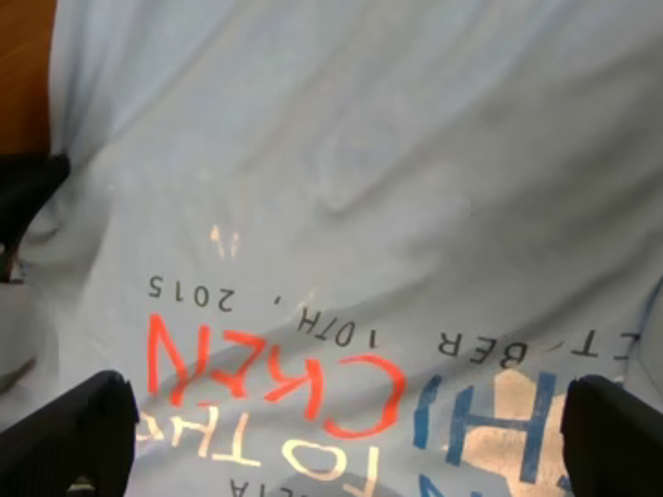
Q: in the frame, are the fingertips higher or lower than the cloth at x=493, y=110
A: Lower.
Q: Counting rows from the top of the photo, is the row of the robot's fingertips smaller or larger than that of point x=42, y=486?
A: Smaller.
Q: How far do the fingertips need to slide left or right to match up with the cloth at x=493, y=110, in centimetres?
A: Right: 6.8cm.
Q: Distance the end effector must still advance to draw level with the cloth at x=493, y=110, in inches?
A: Approx. 8.0in.
